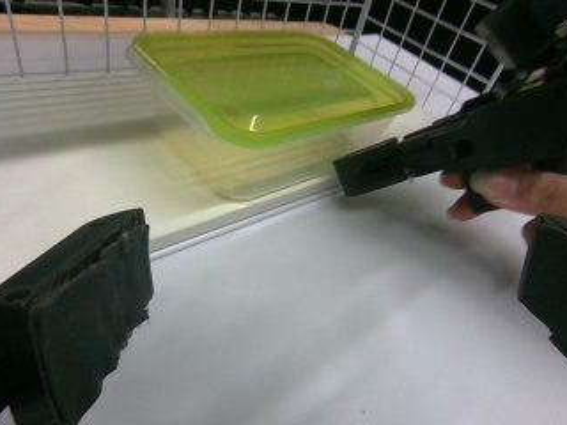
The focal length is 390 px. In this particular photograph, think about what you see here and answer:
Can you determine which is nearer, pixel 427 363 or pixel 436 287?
pixel 427 363

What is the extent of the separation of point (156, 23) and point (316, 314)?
325 millimetres

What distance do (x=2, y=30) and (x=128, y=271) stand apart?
30.3 centimetres

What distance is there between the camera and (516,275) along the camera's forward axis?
0.792 feet

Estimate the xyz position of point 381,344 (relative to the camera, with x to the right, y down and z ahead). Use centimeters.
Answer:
(4.7, 6.3, 18.1)

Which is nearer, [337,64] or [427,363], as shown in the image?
[427,363]

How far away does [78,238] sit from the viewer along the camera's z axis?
74 millimetres

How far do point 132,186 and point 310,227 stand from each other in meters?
0.101

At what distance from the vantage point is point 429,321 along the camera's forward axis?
0.197 metres

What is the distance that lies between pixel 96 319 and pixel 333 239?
170 millimetres

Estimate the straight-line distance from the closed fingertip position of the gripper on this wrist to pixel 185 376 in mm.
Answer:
85

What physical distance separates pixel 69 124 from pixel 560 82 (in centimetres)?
24.3

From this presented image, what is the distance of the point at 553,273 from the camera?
7.9 cm

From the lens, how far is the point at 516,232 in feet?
0.911

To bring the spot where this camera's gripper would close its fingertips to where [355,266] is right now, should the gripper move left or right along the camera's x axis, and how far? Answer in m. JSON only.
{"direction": "right", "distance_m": 0.026}

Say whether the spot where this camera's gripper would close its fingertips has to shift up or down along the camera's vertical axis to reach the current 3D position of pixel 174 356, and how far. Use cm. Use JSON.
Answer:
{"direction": "down", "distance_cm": 5.0}

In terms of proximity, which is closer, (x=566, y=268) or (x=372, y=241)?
(x=566, y=268)

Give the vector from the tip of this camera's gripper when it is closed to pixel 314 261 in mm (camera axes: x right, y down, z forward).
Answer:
(3, 19, 97)

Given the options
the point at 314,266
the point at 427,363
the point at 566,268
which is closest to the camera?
the point at 566,268

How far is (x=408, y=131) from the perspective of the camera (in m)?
0.326

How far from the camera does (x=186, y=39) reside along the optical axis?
0.772 feet

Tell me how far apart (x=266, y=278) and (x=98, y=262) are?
12.9cm

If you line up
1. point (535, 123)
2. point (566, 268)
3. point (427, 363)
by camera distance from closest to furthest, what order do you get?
1. point (566, 268)
2. point (535, 123)
3. point (427, 363)

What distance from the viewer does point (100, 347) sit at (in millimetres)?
69

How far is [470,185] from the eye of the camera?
7.49 inches

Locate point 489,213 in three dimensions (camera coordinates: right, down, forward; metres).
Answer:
(0.159, 0.001, 0.288)

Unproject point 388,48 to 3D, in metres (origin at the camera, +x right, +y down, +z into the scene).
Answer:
(0.151, -0.234, 0.542)
